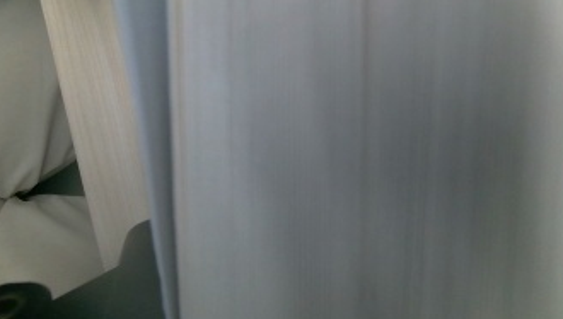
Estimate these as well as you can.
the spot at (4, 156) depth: 0.35 meters
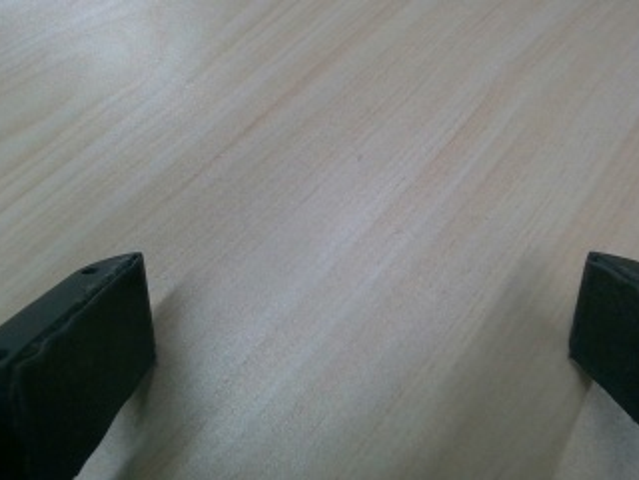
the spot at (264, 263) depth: 0.12 meters
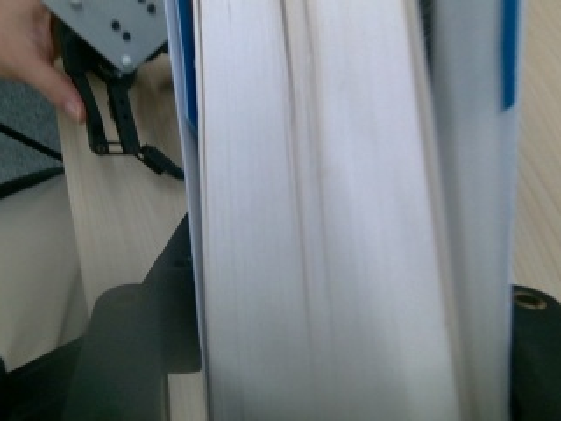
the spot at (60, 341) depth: 0.39 meters
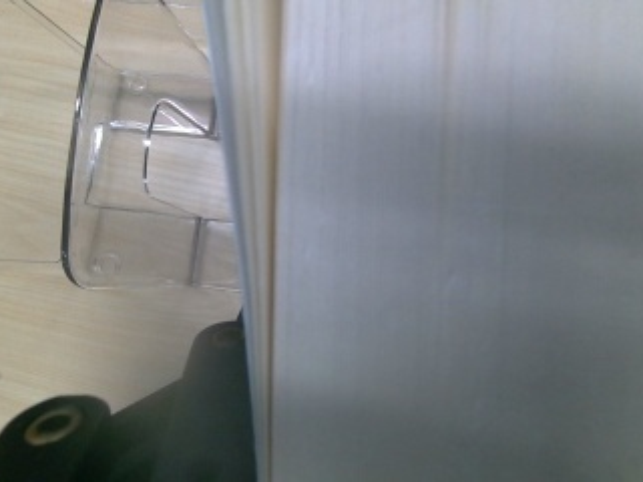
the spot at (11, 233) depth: 0.31 meters
